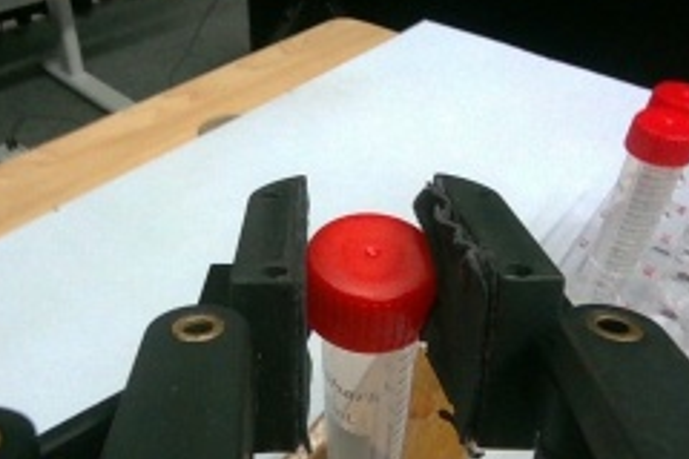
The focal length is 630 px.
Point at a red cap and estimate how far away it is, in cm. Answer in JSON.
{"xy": [371, 288], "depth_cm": 8.3}
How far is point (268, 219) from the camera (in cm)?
8.9
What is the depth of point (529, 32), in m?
1.032
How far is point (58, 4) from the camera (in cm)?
162.4
